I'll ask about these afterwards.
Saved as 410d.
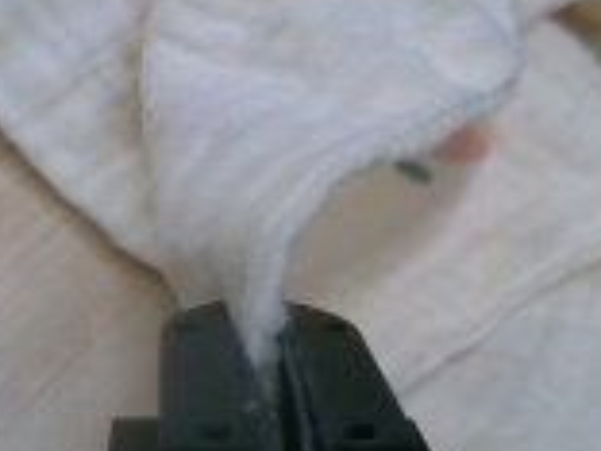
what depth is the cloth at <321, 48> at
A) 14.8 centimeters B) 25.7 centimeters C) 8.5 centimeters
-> A)
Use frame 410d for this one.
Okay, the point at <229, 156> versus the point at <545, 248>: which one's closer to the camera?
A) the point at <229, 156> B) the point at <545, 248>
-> A)
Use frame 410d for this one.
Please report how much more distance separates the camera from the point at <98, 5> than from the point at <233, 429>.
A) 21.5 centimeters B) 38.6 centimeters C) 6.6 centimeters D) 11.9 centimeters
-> C)
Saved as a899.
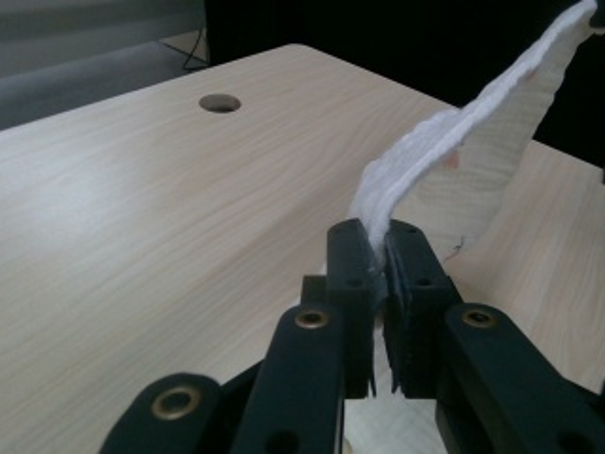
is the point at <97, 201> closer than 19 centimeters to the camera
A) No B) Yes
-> A)
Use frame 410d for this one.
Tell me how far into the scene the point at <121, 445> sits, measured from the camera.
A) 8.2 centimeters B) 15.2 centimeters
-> A)
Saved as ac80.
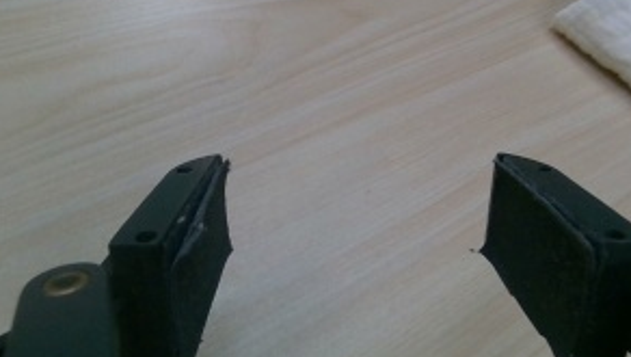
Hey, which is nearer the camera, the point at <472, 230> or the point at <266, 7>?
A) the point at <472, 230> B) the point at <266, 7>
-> A)
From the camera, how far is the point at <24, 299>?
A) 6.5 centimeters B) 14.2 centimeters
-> A)
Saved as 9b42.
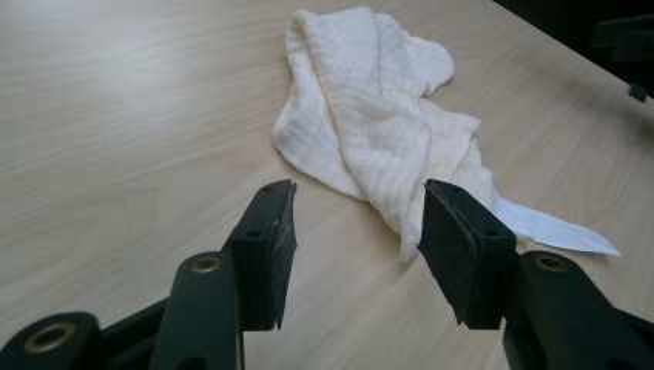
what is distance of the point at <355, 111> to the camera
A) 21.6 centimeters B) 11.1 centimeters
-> A)
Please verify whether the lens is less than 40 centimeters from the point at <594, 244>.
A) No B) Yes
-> B)
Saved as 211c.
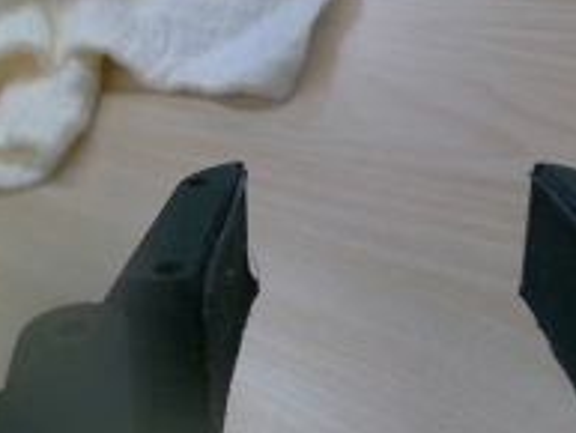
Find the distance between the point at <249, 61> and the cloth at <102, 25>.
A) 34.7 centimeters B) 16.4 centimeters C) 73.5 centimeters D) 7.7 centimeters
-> D)
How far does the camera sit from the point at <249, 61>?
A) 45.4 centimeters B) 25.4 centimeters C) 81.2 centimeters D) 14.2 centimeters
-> B)
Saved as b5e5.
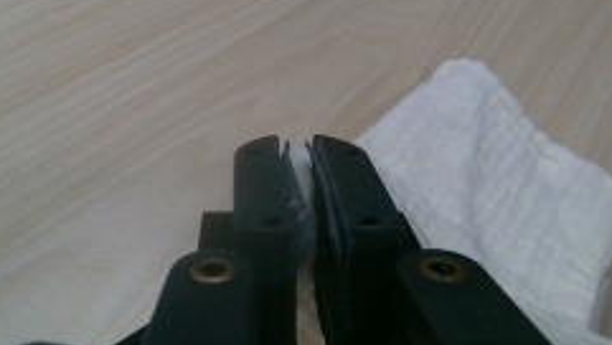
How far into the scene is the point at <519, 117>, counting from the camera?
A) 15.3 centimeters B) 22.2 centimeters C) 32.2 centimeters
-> C)
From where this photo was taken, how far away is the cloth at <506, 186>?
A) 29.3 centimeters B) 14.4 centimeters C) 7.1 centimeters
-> A)
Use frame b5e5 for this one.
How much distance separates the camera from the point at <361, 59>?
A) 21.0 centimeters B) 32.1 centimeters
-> B)
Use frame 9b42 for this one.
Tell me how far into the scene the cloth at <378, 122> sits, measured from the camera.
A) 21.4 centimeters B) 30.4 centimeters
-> A)
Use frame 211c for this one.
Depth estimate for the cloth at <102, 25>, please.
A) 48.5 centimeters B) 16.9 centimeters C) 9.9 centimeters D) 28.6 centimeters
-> D)
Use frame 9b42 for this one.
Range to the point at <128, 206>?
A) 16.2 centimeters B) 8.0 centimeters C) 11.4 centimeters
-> A)
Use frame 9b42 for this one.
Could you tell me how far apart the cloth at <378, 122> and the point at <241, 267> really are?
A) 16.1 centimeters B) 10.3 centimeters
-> A)
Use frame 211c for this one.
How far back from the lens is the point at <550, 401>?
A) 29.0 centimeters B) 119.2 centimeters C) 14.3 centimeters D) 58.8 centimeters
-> C)
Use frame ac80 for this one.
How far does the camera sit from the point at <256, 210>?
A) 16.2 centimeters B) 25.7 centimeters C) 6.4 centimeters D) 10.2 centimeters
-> A)
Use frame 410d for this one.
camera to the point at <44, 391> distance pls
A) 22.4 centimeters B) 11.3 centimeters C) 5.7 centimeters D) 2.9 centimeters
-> B)
